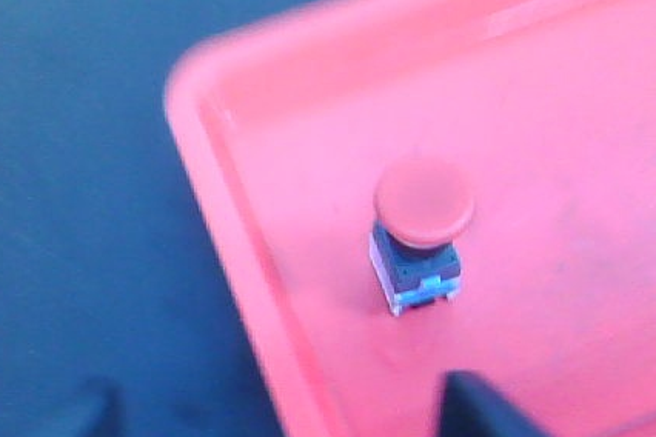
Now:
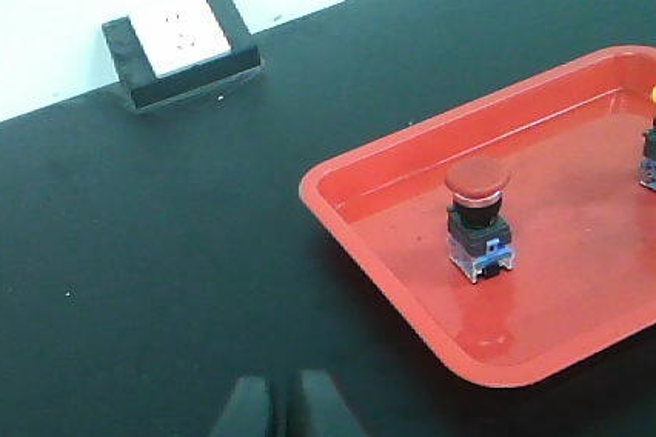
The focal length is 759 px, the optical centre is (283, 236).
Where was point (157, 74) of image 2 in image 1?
out of view
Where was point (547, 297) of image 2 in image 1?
[491, 362]
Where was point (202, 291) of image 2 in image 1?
[17, 244]
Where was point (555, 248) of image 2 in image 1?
[521, 270]
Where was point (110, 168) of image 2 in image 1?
out of view
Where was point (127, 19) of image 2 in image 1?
out of view
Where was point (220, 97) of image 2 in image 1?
out of view
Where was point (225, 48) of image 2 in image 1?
out of view
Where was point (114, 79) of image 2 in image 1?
out of view
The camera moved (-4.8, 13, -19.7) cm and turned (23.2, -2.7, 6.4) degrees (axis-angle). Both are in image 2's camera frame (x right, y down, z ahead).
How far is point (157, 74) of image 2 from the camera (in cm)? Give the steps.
In image 1: out of view, so can't triangulate
Estimated depth ≈ 79.7 cm
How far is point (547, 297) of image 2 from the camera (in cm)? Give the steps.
In image 1: (491, 362)
Lens distortion: small
Corrected for the turn = (491, 362) rotated by (-23.2, 2.7, -6.4) degrees = (603, 693)
Disparity in y = 693 - 297 = 396 px
Pixels from centre = 693 - 236 = 457 px
Depth = (focal length * move down - pixels from centre * move ahead) / disparity = (759 * 13 - 457 * (-19.7)) / 396 = (9867 - (-9002.9)) / 396 = 18869.9 / 396 = 47.7 cm
